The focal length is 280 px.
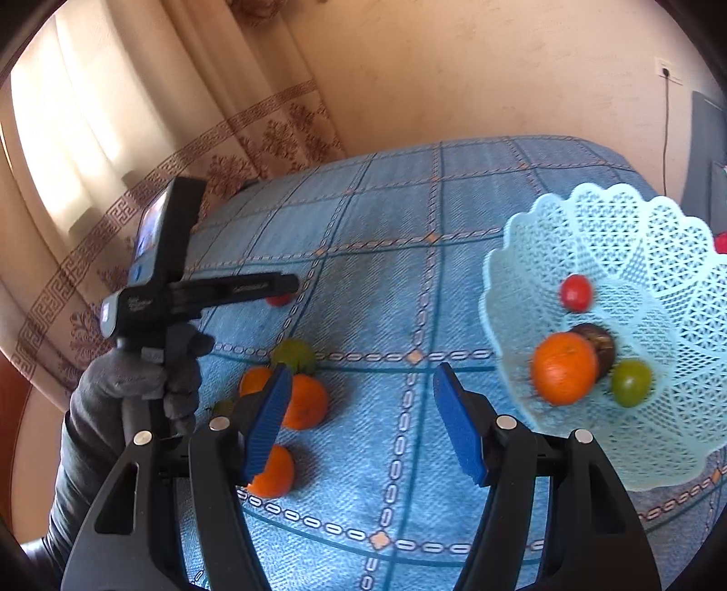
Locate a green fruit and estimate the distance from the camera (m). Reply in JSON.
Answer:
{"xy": [296, 355], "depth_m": 0.200}

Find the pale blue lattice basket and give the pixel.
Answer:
(645, 237)

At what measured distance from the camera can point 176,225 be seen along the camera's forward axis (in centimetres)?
15.4

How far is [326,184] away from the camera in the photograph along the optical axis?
0.44m

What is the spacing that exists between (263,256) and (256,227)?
0.09 meters

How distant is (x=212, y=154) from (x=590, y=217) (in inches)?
30.12

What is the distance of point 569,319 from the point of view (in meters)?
0.16

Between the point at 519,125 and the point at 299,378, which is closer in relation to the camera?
the point at 299,378

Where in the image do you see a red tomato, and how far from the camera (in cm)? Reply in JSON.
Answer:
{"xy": [576, 292], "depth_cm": 15.1}

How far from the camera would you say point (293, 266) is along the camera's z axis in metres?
0.32

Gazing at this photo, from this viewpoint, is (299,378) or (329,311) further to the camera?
(329,311)

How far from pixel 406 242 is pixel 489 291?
5.55 inches

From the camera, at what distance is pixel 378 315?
0.758 feet

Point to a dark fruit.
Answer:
[600,338]

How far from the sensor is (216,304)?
0.543ft

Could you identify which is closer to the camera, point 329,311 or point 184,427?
point 184,427

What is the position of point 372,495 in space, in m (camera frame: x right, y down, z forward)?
(0.008, 0.121, 0.141)

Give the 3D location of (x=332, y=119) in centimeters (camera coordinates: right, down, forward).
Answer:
(-11.8, -76.2, 100.8)

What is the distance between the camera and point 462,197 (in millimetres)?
293

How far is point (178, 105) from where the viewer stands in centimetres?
44.5

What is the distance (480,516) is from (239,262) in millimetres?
388
